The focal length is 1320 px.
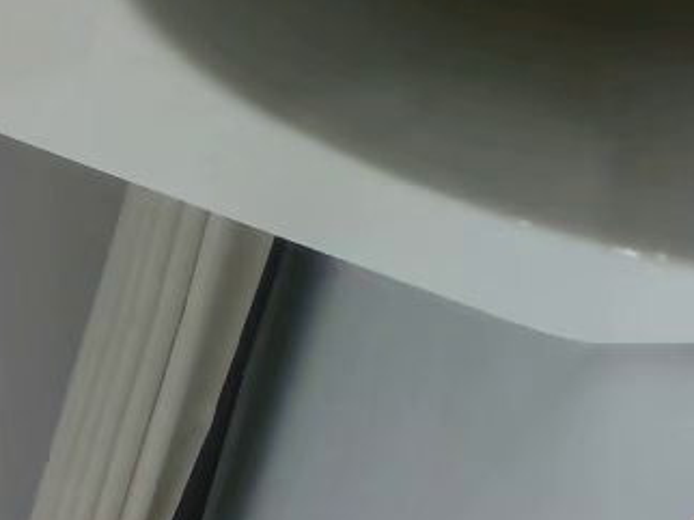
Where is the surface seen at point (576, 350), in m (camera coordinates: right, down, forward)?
(0.128, 0.051, 0.738)

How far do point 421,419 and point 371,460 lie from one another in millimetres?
69

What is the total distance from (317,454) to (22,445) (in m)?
0.495

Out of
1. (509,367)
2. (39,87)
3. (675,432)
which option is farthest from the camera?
(509,367)

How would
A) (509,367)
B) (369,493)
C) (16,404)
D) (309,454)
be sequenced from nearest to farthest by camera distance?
(509,367), (369,493), (309,454), (16,404)

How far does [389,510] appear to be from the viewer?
0.884 meters

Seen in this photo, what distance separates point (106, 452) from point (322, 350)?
0.760 feet

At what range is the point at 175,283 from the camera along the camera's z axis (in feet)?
3.900

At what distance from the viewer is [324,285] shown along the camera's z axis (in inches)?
45.93

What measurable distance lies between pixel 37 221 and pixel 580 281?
967 mm

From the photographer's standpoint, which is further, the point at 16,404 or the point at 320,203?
the point at 16,404

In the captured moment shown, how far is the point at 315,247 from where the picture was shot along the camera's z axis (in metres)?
0.667

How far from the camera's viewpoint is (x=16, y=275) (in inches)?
56.33

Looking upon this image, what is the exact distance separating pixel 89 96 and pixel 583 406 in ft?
1.082

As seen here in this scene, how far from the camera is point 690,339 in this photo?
2.060ft

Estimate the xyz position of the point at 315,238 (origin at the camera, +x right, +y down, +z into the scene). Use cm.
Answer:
(-1.5, -1.1, 65.2)

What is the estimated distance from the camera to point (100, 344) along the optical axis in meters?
1.235

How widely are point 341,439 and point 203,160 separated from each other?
18.73 inches

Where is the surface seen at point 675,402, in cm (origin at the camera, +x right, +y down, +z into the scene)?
(15.8, 6.9, 63.7)

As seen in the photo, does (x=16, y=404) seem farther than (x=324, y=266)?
Yes

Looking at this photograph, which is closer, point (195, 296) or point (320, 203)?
point (320, 203)

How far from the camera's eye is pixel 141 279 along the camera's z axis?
1.203 metres

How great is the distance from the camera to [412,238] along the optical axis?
596mm
